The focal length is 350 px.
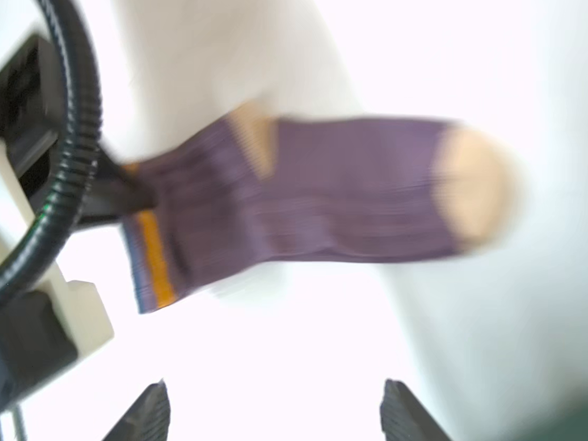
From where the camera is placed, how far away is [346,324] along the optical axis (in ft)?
0.757

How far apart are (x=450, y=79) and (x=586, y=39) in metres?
0.086

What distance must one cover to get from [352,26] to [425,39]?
52 millimetres

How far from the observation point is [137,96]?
27.2 centimetres

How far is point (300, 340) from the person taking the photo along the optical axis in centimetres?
23.3

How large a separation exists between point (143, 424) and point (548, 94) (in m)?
0.278

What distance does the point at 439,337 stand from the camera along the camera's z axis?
22.4 centimetres

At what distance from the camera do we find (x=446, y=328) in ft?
0.734

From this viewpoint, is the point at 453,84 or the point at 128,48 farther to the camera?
the point at 128,48

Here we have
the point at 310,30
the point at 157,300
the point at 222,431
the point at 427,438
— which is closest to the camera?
the point at 427,438

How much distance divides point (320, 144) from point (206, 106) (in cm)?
9.3

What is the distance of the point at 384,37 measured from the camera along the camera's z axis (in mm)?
254

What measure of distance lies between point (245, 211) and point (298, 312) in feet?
0.232

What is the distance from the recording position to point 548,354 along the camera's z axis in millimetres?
215

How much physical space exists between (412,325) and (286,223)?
0.097 meters

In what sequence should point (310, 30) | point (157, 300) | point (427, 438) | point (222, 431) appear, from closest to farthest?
point (427, 438)
point (157, 300)
point (222, 431)
point (310, 30)

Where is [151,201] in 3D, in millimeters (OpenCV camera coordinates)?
(-95, -12, 229)

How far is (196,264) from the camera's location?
23.2 centimetres

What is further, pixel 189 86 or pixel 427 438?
pixel 189 86

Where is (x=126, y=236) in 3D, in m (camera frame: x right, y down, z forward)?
(-0.105, 0.009, 0.215)

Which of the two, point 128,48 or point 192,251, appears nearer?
point 192,251

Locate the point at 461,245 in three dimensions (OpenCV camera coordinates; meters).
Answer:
(0.104, 0.014, 0.229)

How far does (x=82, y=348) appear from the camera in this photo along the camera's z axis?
0.127m
